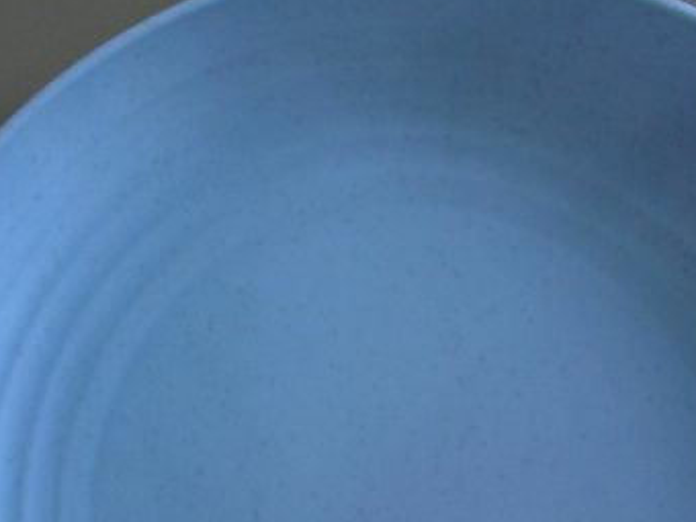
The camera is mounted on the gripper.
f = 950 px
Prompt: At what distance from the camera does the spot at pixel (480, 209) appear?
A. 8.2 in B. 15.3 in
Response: A.

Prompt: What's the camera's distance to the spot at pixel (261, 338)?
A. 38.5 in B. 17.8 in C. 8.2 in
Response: C.

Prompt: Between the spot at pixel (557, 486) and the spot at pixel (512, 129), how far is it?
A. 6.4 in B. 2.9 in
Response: B.

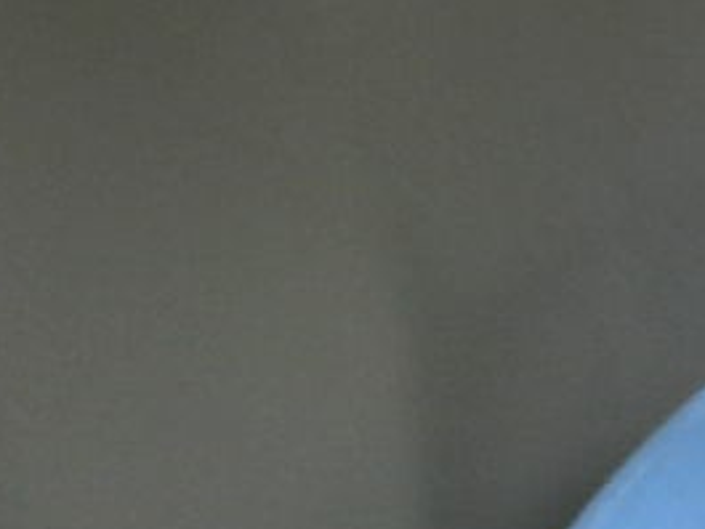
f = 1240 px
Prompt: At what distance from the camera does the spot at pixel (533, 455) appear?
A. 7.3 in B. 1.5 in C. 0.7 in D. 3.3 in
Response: A.

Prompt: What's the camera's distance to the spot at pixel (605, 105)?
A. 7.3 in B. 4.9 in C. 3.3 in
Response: A.

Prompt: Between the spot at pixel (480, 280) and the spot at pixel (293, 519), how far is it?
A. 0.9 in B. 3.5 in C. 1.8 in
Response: C.

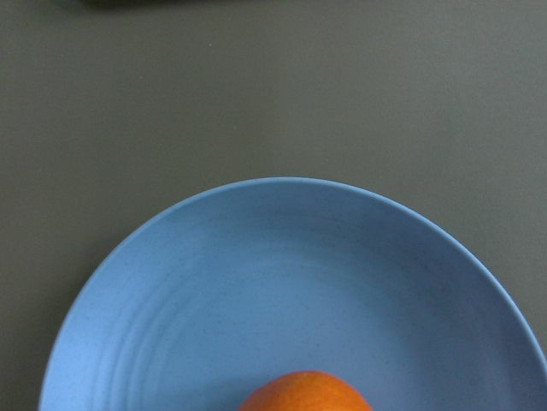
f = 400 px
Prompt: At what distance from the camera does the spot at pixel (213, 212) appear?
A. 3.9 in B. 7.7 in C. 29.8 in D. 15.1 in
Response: B.

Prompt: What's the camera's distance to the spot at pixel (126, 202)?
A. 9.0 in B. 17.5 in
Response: A.

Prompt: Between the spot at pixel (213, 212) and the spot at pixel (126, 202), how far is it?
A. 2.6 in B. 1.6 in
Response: A.

